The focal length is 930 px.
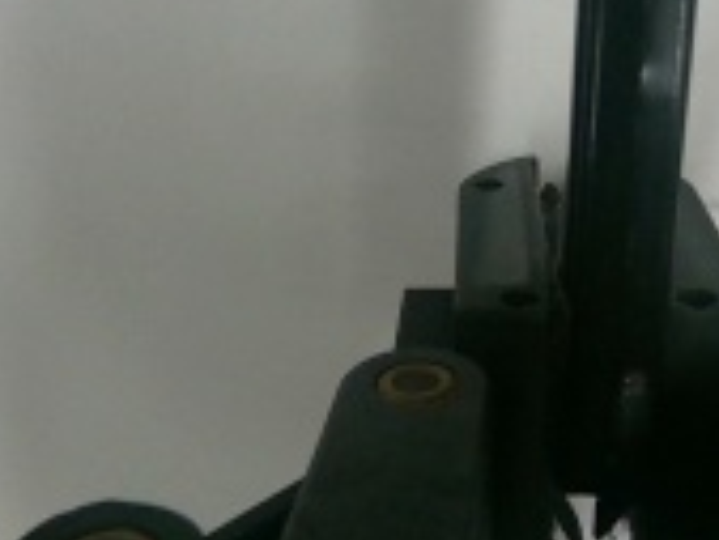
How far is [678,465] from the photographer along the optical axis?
0.081 metres

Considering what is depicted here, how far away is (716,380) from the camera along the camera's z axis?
0.260 ft

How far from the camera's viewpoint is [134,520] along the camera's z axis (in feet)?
0.217

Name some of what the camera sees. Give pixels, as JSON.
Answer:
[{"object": "black handle", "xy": [640, 19]}]

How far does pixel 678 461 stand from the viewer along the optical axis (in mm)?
81
